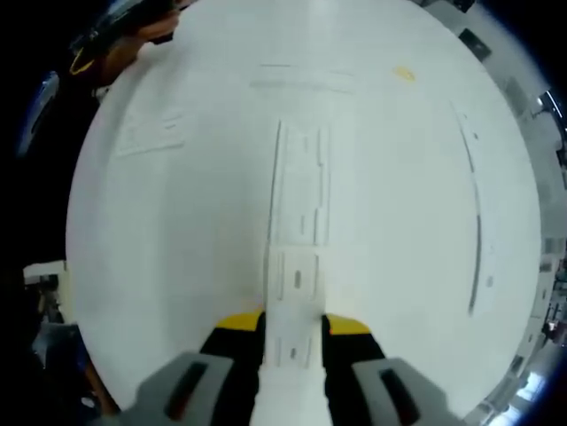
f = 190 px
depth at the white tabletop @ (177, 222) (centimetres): 12.6
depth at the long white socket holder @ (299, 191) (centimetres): 12.7
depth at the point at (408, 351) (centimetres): 12.1
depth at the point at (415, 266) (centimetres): 12.5
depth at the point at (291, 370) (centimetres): 11.2
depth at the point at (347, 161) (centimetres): 12.9
